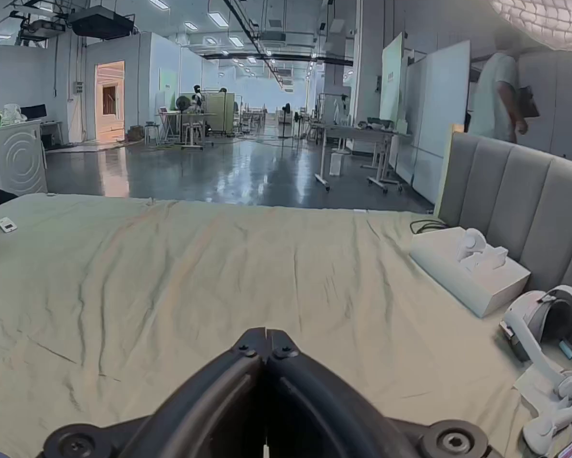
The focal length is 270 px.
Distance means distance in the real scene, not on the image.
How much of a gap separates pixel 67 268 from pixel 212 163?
4.03 m

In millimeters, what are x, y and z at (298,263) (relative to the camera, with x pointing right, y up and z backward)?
(29, -83, -655)

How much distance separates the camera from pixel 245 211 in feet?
3.09

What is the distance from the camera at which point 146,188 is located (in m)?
2.97

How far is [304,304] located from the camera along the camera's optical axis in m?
0.52

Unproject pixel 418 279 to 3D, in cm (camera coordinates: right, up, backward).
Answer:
(32.2, -12.3, -61.1)

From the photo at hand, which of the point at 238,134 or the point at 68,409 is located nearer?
the point at 68,409

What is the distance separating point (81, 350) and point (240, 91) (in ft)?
23.71

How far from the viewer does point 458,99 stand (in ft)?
7.23

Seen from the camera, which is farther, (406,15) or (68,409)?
(406,15)

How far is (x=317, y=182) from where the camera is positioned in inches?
137.07

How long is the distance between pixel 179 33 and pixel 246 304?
27.464ft

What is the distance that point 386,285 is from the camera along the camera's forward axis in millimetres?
588

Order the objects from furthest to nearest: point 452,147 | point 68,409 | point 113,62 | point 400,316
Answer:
point 113,62 → point 452,147 → point 400,316 → point 68,409

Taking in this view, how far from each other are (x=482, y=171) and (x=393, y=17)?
622.4 cm

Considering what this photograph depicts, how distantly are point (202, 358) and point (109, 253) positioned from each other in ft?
1.36

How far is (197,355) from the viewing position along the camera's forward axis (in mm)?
377

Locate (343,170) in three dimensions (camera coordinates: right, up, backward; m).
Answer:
(0.937, 0.927, -4.293)

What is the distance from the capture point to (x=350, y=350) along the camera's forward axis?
41.6 centimetres

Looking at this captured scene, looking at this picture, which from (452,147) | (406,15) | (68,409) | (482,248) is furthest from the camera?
(406,15)

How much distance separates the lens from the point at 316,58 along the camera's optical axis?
6.13 metres

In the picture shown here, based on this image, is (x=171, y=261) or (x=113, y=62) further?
(x=113, y=62)

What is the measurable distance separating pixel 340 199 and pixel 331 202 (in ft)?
0.47
